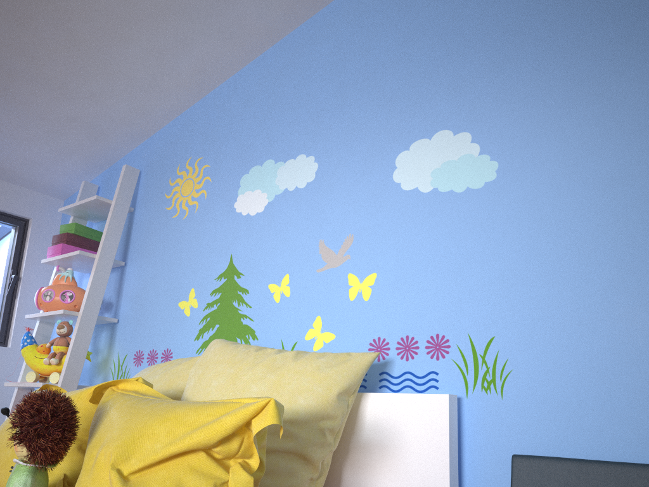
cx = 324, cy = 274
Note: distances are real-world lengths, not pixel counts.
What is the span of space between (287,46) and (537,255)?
4.50 feet

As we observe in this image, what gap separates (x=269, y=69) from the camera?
2.30 metres

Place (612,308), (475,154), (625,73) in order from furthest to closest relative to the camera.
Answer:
(475,154) → (625,73) → (612,308)

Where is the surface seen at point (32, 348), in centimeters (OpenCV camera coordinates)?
(-127, 32, 245)

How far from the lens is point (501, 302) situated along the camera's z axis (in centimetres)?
149

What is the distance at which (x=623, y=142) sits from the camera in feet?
4.56

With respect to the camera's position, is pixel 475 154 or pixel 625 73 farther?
pixel 475 154

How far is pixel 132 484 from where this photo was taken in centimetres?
113

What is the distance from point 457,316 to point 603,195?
0.48 metres

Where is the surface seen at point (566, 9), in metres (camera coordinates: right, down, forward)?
(0.67, -0.74, 1.56)

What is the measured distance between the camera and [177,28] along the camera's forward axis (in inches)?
85.3

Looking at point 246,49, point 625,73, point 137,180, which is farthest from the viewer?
point 137,180

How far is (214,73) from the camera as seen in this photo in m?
2.42

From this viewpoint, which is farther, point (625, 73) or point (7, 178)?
point (7, 178)

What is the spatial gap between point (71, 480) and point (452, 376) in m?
1.03

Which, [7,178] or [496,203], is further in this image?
[7,178]

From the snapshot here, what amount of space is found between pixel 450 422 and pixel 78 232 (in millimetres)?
2006

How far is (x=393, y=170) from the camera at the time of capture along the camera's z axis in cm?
180

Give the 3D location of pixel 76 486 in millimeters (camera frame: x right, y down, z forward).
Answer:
(-543, 464, 1227)

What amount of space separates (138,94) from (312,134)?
91 cm

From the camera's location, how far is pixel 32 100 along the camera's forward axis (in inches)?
94.9

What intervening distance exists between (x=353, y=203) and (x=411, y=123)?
313mm

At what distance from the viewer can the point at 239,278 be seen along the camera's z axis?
2138mm
